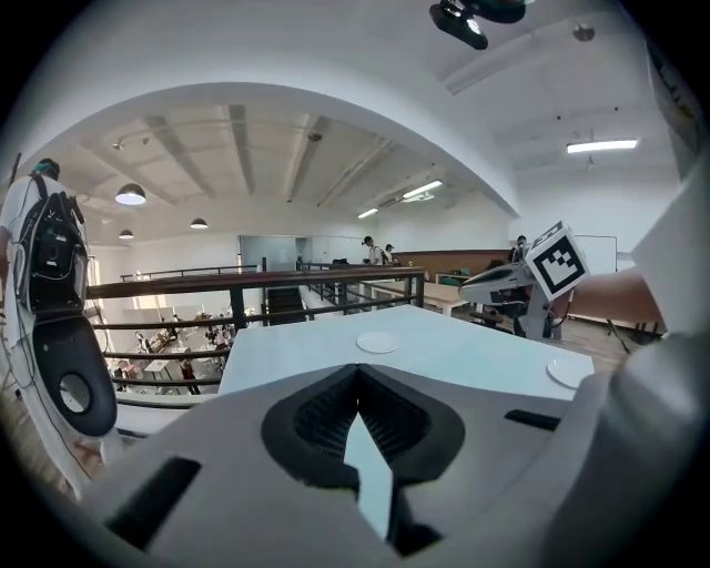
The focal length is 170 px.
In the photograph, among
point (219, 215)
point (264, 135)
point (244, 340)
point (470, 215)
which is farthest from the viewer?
point (219, 215)

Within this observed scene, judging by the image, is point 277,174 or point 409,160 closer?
point 409,160

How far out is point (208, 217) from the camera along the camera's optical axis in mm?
4415

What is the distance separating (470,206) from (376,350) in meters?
5.02

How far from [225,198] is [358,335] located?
21.951ft

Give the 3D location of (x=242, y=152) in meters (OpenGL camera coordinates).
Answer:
(-2.667, 3.077, -2.954)

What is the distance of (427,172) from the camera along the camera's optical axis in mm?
3447

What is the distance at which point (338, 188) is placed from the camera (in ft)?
15.43

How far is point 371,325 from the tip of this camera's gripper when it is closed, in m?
0.66

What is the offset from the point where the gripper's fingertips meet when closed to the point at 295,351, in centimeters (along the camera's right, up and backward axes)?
(-20.4, -18.0, -40.9)

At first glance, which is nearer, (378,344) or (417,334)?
(378,344)

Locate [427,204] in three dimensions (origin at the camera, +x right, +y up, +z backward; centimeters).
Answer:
(240.1, 252.0, -496.2)

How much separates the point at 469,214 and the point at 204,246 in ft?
27.50

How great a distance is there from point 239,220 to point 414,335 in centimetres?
641.9

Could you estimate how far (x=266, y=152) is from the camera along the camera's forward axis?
3.17 m

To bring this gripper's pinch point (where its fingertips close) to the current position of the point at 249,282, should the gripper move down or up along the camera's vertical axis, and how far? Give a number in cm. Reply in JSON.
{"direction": "up", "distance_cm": 4.8}

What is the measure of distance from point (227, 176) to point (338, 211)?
3832 millimetres

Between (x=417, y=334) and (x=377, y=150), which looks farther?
(x=377, y=150)

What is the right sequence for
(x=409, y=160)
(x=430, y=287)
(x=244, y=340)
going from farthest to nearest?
(x=409, y=160), (x=430, y=287), (x=244, y=340)

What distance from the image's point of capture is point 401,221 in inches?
233.95

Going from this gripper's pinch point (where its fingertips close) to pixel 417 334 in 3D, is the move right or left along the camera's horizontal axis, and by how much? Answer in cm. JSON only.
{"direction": "right", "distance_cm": 24.9}

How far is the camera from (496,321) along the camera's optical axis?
940 millimetres

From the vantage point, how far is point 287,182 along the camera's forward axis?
447.8cm

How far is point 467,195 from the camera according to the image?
3.81m

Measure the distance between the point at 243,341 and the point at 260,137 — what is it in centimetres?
418.1

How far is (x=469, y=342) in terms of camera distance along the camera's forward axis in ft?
1.76

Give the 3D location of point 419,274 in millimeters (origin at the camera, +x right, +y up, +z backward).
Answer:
(523, 54, -1286)
